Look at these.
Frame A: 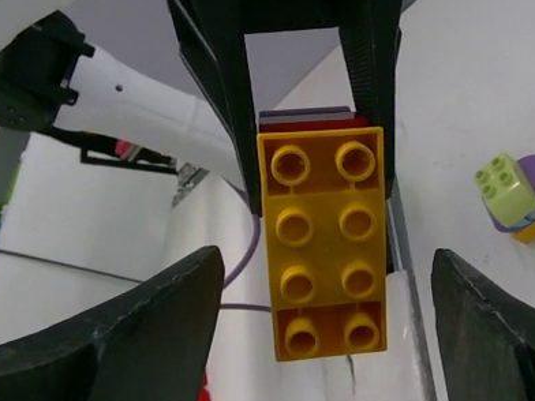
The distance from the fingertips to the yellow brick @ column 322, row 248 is 0.010 meters.
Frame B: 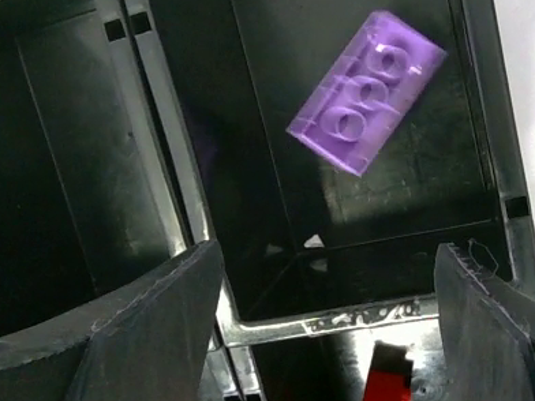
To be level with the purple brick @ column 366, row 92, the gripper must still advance 0.089 meters.
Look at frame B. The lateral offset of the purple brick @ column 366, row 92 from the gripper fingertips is 0.013 meters to the right.
